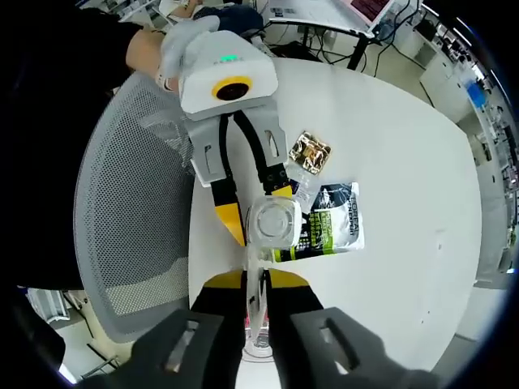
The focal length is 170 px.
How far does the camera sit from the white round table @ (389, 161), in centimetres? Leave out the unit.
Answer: 27.5
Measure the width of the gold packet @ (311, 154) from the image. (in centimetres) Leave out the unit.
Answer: 6.2
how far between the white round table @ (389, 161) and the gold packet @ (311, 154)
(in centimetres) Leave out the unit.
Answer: 18.1
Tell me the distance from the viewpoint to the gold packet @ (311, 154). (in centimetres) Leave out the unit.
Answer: 28.0
